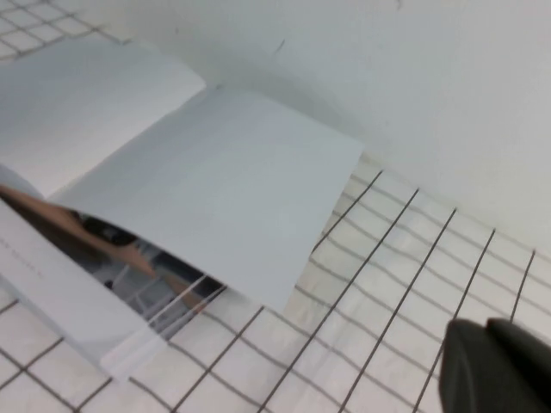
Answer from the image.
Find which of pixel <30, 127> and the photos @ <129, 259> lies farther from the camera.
pixel <30, 127>
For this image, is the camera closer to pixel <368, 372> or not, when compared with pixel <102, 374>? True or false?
False
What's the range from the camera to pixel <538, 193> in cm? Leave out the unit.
57.6
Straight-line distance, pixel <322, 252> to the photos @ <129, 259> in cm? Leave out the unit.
18.9
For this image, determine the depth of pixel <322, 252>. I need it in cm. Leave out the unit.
52.1
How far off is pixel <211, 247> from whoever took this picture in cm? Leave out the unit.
43.8
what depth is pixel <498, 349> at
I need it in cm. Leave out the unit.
9.9
